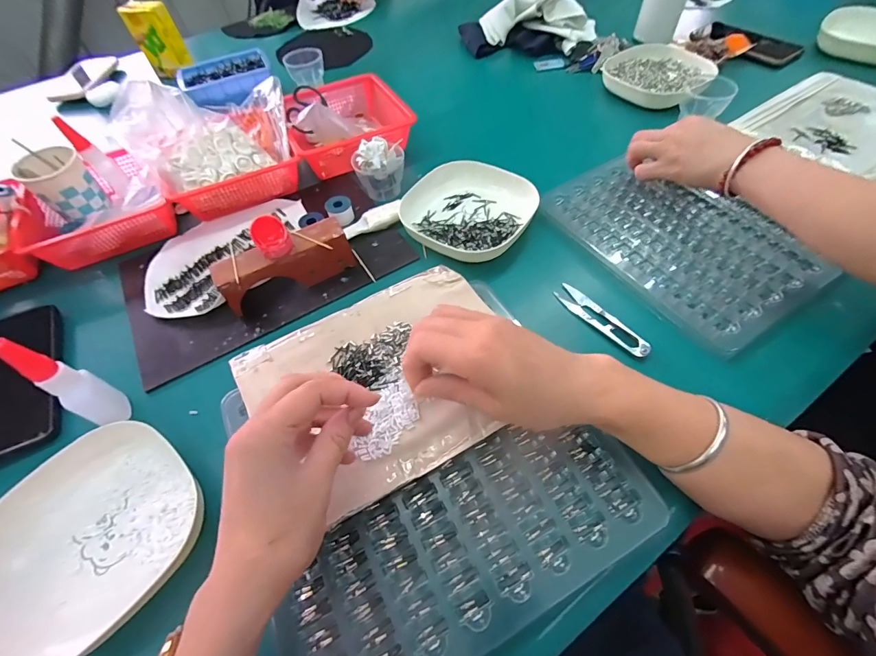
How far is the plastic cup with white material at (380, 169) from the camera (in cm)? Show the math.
Opposite edges: (377, 136), (377, 202)
True span ≈ 8.2 cm
Apparent span = 202 - 136 = 66 px
Focal length ≈ 400 px
Distance from the camera = focal length * true span / apparent span = 400 * 8.2 / 66 = 49.7 cm
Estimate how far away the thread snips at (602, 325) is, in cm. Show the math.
Opposite edges: (555, 292), (645, 357)
True span ≈ 10.7 cm
Apparent span = sqrt((645 - 555)^2 + (357 - 292)^2) = 111 px
Distance from the camera = focal length * true span / apparent span = 400 * 10.7 / 111 = 38.6 cm
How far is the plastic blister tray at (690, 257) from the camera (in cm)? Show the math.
Opposite edges: (585, 172), (783, 318)
True span ≈ 26.7 cm
Apparent span = sqrt((783 - 585)^2 + (318 - 172)^2) = 246 px
Distance from the camera = focal length * true span / apparent span = 400 * 26.7 / 246 = 43.4 cm
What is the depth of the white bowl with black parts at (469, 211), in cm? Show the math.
Opposite edges: (398, 211), (536, 211)
True span ≈ 16.1 cm
Apparent span = 536 - 398 = 138 px
Distance from the camera = focal length * true span / apparent span = 400 * 16.1 / 138 = 46.7 cm
